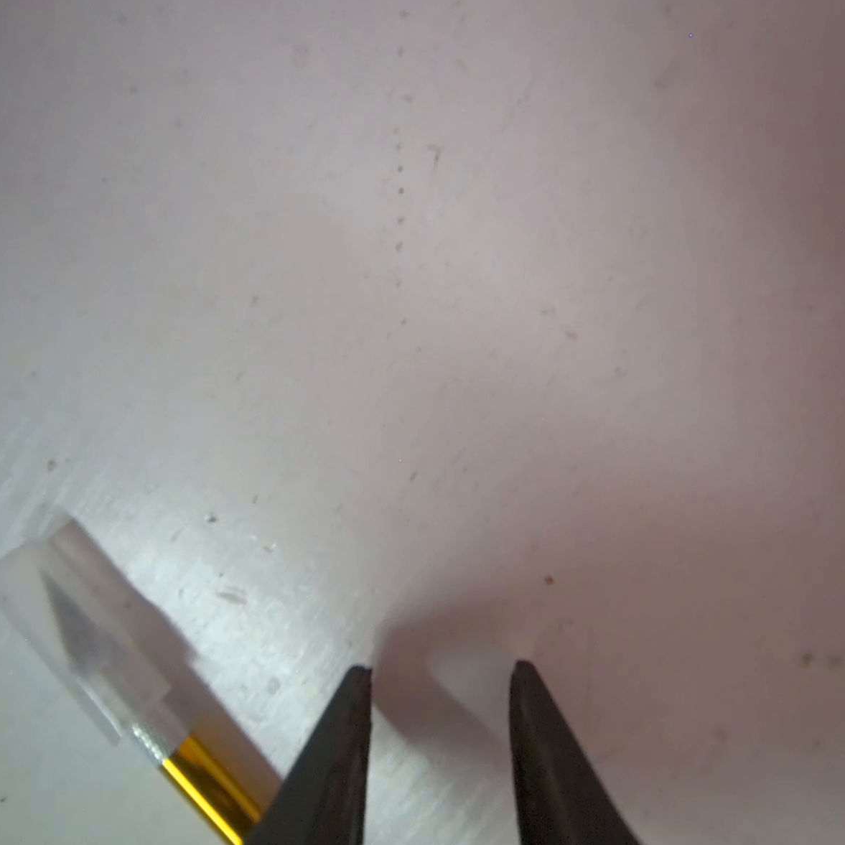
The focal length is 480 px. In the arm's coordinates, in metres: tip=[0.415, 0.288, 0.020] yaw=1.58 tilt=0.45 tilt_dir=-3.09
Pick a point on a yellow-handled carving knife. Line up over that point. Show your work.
Yellow-handled carving knife: pixel (213, 780)
Spot straight below the gripper: (447, 675)
Gap right in the picture: about -0.049 m
Gap up in the picture: about -0.022 m
Picture right, in the arm's axes = (cos(yaw), sin(yaw)) = (cos(1.58), sin(1.58)) = (-0.009, 1.000)
Picture up, in the arm's axes = (-sin(yaw), cos(yaw)) = (-1.000, -0.009)
Move = gap right * picture right + gap up * picture up = -0.049 * (-0.009, 1.000) + (-0.022) * (-1.000, -0.009) = (0.022, -0.049) m
Goal = tip + move = (0.415, 0.288) + (0.022, -0.049) = (0.437, 0.239) m
Length of the move = sqrt(0.022^2 + (-0.049)^2) = 0.054 m
Already lined up (within 0.02 m)? 0.054 >= 0.02, so no
